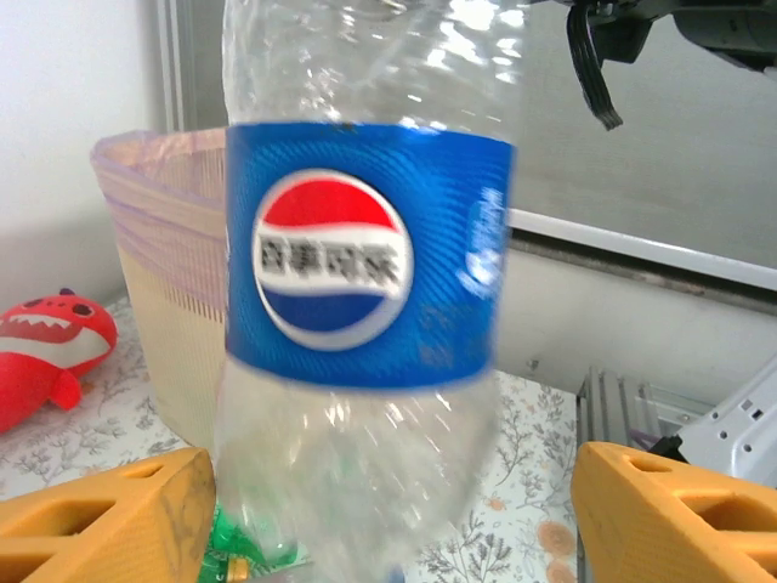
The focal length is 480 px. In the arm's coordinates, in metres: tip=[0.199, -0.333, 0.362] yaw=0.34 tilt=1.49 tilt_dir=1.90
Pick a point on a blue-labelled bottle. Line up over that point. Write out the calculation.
Blue-labelled bottle: pixel (366, 255)
Going straight down, the gripper lands: below the picture
Offset right in the picture ~ -0.009 m
Offset up in the picture ~ 0.003 m
Picture right, in the arm's axes = (cos(yaw), sin(yaw)) = (cos(0.34), sin(0.34)) = (0.943, 0.333)
Picture up, in the arm's axes = (-sin(yaw), cos(yaw)) = (-0.333, 0.943)
Move = offset right * picture right + offset up * picture up = -0.009 * (0.943, 0.333) + 0.003 * (-0.333, 0.943) = (-0.009, 0.000) m
Goal = tip + move = (0.199, -0.333) + (-0.009, 0.000) = (0.190, -0.333) m
Length of the move = sqrt((-0.009)**2 + 0.000**2) = 0.009 m
Already lined up (within 0.02 m)? 0.009 < 0.02, so yes
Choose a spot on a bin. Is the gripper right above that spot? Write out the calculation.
Bin: pixel (159, 293)
Going straight down, the gripper lands: below the picture
Offset right in the picture ~ -0.187 m
Offset up in the picture ~ 0.294 m
Picture right, in the arm's axes = (cos(yaw), sin(yaw)) = (cos(0.34), sin(0.34)) = (0.943, 0.333)
Picture up, in the arm's axes = (-sin(yaw), cos(yaw)) = (-0.333, 0.943)
Move = offset right * picture right + offset up * picture up = -0.187 * (0.943, 0.333) + 0.294 * (-0.333, 0.943) = (-0.274, 0.215) m
Goal = tip + move = (0.199, -0.333) + (-0.274, 0.215) = (-0.075, -0.118) m
Length of the move = sqrt((-0.274)**2 + 0.215**2) = 0.348 m
Lined up (within 0.02 m)? 0.348 >= 0.02, so no
